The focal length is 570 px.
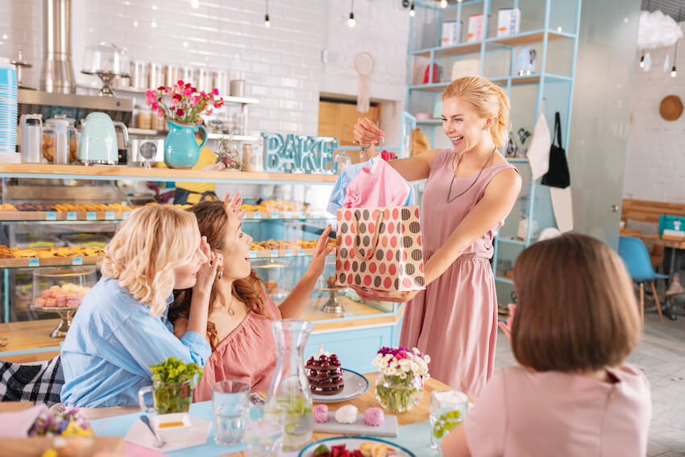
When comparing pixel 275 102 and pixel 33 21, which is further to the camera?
pixel 275 102

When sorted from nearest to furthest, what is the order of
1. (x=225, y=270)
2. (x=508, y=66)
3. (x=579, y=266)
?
(x=579, y=266), (x=225, y=270), (x=508, y=66)

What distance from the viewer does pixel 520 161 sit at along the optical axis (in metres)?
6.53

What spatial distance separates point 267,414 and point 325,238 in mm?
952

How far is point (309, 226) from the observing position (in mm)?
3547

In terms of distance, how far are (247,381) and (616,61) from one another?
6226 millimetres

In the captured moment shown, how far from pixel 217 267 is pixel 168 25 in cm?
522

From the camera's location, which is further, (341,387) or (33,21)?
(33,21)

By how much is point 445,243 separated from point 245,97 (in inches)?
197

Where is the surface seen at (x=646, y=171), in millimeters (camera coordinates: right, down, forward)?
(4873, -917, 9148)

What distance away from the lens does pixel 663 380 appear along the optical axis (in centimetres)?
477

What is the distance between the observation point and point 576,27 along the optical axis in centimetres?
616

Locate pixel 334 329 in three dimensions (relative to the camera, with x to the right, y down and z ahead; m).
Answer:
(-0.05, 0.61, 3.47)

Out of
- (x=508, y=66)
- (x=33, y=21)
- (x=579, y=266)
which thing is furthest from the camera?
(x=508, y=66)

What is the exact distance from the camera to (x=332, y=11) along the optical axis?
746cm

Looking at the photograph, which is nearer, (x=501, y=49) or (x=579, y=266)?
(x=579, y=266)

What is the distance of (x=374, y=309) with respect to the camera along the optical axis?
3.74 m

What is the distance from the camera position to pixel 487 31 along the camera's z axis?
7.18m

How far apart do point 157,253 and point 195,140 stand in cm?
156

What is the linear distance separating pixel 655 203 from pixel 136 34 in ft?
25.4

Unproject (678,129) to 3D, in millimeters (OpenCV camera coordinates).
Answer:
(5086, -1498, 8633)

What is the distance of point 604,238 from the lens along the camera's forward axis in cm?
665

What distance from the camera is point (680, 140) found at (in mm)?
8633
